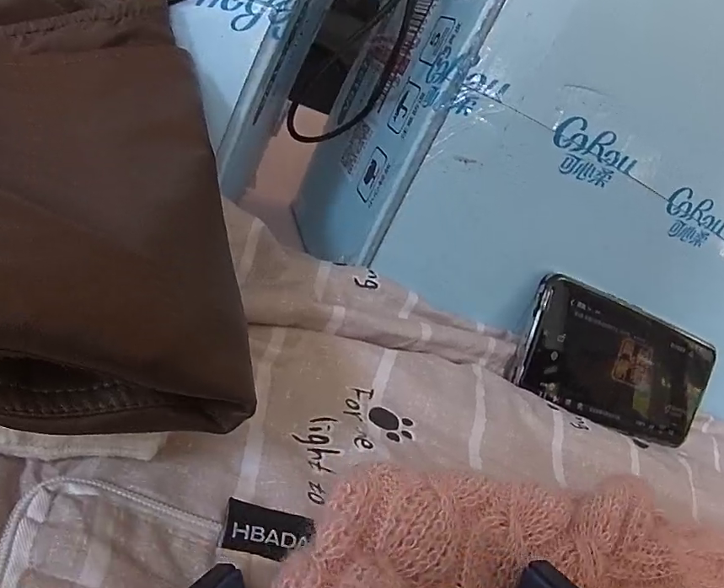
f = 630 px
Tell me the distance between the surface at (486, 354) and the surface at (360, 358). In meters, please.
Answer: roughly 0.084 m
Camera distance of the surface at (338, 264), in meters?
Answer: roughly 0.310 m
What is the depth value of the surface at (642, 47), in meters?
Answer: roughly 0.281 m
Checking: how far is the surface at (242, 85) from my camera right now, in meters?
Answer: roughly 0.277 m
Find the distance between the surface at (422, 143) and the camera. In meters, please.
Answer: roughly 0.289 m
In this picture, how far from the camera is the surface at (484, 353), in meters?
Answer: roughly 0.318 m
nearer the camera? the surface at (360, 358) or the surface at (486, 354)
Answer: the surface at (360, 358)
